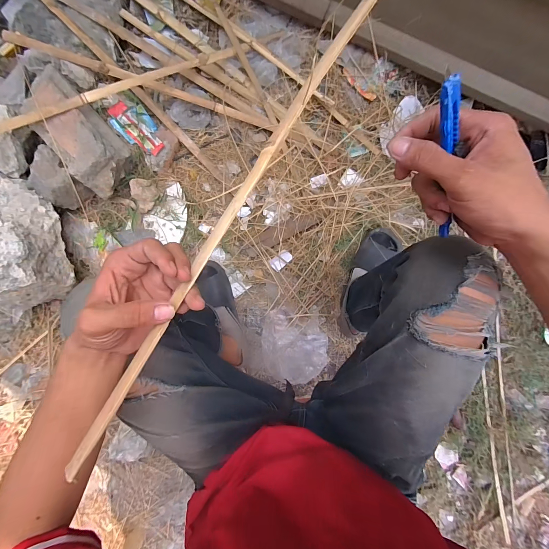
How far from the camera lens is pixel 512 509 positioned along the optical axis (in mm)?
733

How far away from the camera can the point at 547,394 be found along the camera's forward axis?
2.552 ft

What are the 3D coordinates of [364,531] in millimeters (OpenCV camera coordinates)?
(92, 262, 278)

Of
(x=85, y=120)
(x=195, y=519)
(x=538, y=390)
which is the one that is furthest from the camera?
(x=538, y=390)

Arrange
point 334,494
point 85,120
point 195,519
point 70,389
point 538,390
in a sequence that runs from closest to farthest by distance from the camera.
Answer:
point 70,389 → point 334,494 → point 195,519 → point 85,120 → point 538,390

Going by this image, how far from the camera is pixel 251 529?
31.6cm

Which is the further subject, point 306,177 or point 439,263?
point 306,177

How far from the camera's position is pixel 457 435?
75.4cm

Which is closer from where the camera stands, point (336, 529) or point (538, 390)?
point (336, 529)

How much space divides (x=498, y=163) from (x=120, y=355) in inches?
14.59

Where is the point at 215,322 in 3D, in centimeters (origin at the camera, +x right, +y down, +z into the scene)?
(-14.2, 11.4, 65.0)

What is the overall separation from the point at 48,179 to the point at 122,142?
21.8 centimetres

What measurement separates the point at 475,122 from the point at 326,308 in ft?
2.133

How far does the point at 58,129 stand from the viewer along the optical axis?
69.2cm

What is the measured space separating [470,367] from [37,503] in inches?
19.01

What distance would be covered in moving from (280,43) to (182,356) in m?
0.961

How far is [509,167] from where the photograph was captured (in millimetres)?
199

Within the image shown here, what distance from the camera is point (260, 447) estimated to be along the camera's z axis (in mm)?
427

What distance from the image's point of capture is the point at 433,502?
2.444 ft

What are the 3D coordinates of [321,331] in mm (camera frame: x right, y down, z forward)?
(142, 170, 819)

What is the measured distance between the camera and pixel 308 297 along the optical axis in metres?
0.816

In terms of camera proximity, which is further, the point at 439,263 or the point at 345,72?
the point at 345,72

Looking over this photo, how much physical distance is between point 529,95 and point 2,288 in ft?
4.777
